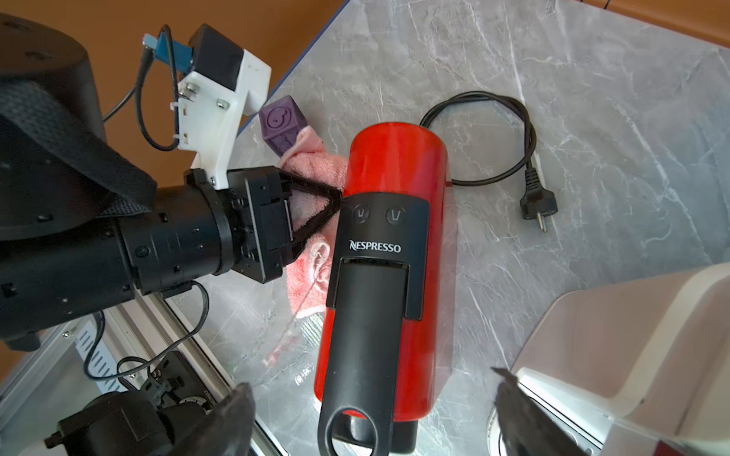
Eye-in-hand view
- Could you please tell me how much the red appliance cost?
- I'm sorry, but its price can't be told from the photo.
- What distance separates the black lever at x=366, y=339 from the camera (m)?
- approx. 0.166 meters
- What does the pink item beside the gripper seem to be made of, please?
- Soft, fluffy fabric, like towelling.
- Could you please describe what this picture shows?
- A red and black coffee machine lies on a grey marble-patterned surface beside a pink cloth and a purple block, with a black robotic arm reaching in from the left and a pale appliance-like object at the lower right.
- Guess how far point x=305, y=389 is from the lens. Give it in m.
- approx. 0.365 meters
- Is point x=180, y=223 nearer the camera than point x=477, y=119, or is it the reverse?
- point x=180, y=223
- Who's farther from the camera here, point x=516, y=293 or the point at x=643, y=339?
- point x=516, y=293
